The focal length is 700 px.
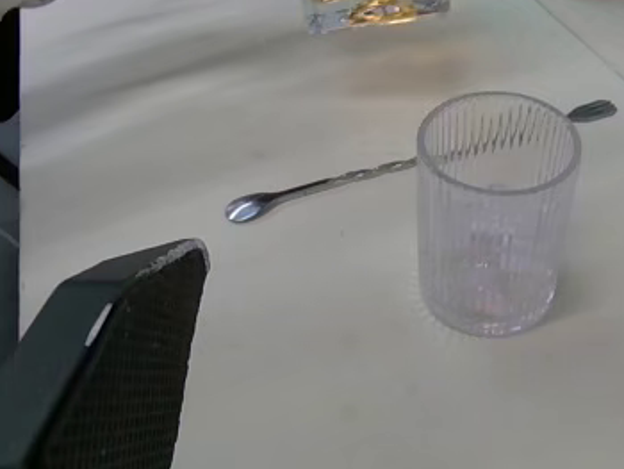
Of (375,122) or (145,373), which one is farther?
(375,122)

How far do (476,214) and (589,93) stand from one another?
23.1 centimetres

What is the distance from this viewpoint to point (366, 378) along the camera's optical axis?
1.067 ft

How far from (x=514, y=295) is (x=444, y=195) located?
65 millimetres

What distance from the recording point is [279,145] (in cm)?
44.5

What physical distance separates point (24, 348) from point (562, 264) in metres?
0.33

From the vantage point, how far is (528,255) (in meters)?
0.29

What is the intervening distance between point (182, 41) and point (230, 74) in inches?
2.41

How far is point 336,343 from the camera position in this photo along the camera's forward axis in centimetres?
34.0

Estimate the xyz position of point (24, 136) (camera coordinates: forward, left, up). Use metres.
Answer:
(0.473, 0.187, 0.064)

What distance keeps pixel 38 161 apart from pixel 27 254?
0.268 feet

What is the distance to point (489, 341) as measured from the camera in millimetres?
332

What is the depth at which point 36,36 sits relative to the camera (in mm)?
560

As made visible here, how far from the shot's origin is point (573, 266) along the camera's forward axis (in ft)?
1.17

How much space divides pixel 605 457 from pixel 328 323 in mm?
139

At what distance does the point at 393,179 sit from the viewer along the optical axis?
41.3cm

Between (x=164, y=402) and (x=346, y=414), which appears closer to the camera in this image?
(x=164, y=402)

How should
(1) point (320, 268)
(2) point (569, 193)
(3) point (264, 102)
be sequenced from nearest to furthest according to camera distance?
(2) point (569, 193) < (1) point (320, 268) < (3) point (264, 102)

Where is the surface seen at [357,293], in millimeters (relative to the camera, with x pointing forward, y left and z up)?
(360, -23, -30)

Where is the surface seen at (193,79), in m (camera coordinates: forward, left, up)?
(0.503, 0.083, 0.110)

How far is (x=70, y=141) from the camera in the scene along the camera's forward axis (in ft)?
1.52

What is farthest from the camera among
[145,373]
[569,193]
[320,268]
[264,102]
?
[264,102]
